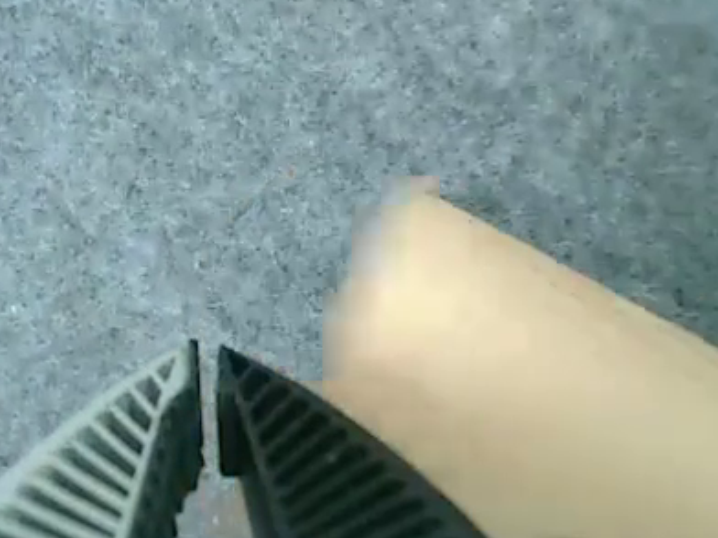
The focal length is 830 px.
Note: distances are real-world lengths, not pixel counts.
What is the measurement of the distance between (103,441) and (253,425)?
20mm

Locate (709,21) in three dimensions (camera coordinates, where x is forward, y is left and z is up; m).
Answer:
(0.182, -0.074, 0.052)

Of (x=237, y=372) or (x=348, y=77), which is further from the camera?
(x=348, y=77)

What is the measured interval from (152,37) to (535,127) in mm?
85

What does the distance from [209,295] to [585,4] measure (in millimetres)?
102

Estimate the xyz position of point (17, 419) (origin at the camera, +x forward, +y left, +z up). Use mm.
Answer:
(186, 79, -35)

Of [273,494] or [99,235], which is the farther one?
[99,235]

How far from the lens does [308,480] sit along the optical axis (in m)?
0.10

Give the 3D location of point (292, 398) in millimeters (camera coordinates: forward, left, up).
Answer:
(115, 9, -18)

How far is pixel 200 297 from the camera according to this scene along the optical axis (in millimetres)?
182

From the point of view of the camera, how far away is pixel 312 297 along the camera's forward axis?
0.593 ft

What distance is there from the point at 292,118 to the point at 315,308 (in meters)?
0.04

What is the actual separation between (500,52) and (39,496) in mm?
132

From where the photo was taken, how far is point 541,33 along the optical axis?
0.18 metres

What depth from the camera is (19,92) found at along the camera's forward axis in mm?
179

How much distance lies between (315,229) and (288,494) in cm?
8.9

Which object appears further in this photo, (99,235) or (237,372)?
(99,235)

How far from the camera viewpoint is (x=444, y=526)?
0.09m

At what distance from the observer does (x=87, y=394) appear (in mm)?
185

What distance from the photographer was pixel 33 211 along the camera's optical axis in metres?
0.18

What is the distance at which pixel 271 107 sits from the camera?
0.18 meters
